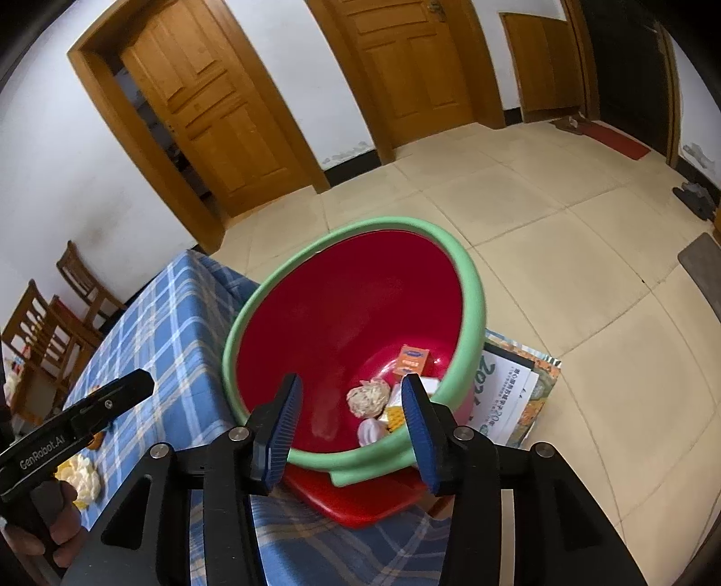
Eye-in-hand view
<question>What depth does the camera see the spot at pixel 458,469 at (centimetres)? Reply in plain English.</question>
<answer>The spot at pixel 458,469 sits 6.5 centimetres from the camera.</answer>
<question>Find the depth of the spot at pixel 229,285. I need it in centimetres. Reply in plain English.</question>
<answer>In camera coordinates, the spot at pixel 229,285 has a depth of 50.6 centimetres.</answer>
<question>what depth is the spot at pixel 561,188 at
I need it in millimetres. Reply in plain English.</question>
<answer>The z-distance from the camera to the spot at pixel 561,188 is 915 millimetres.</answer>
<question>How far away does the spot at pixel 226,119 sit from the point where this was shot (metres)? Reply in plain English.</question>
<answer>Seen from the camera, the spot at pixel 226,119 lies at a depth of 1.366 metres.</answer>
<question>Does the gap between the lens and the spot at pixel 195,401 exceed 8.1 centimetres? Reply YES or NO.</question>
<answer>YES</answer>
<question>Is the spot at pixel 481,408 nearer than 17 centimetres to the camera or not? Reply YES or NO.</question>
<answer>NO</answer>
